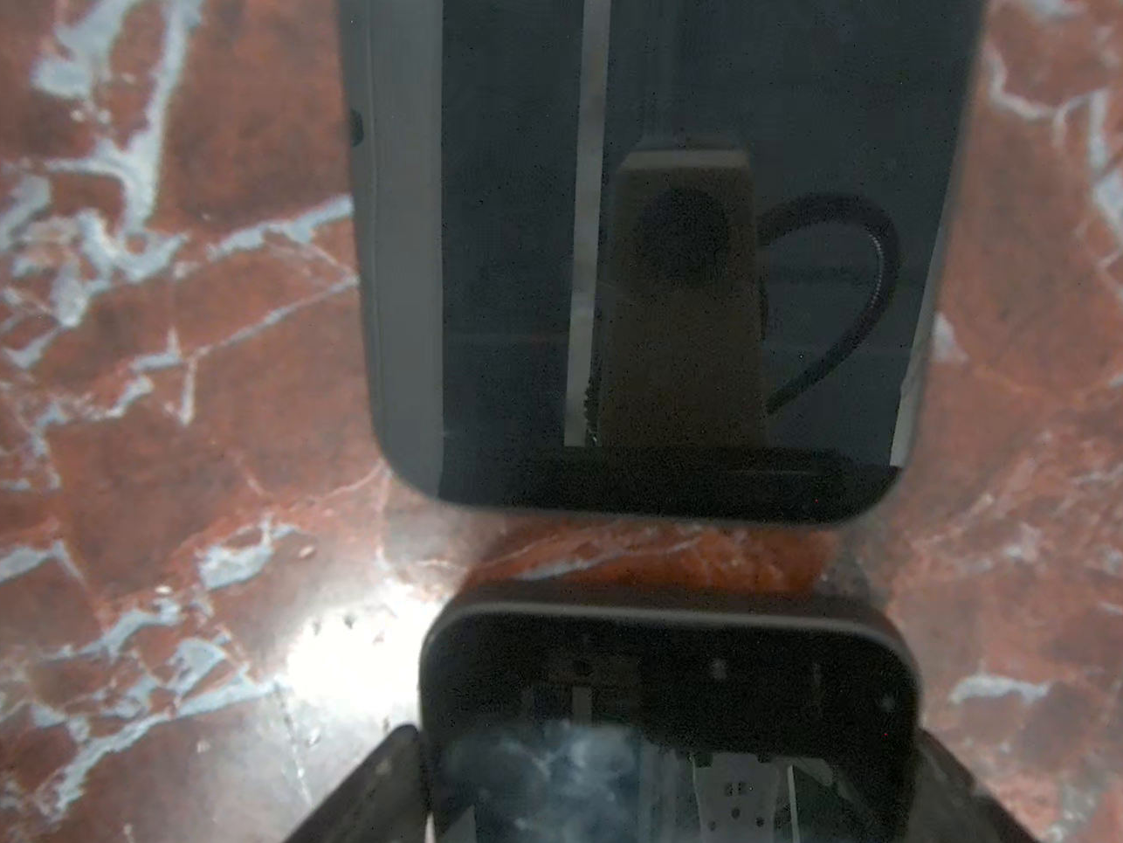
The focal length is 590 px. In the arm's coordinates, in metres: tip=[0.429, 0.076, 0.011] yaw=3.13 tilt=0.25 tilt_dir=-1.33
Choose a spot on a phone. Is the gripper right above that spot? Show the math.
Phone: at (667, 749)
Spot straight below the gripper: (643, 754)
Gap right in the picture ≈ 0.004 m
Gap up in the picture ≈ 0.008 m
Picture right, in the arm's axes = (cos(yaw), sin(yaw)) = (cos(3.13), sin(3.13)) = (-1.000, 0.012)
Picture up, in the arm's axes = (-sin(yaw), cos(yaw)) = (-0.012, -1.000)
Move = gap right × picture right + gap up × picture up = 0.004 × (-1.000, 0.012) + 0.008 × (-0.012, -1.000) = (-0.004, -0.008) m
New position = tip + move = (0.429, 0.076) + (-0.004, -0.008) = (0.425, 0.068) m
Distance to move = √((-0.004)² + (-0.008)²) = 0.009 m
Lined up (within 0.02 m)? 0.009 < 0.02, so yes
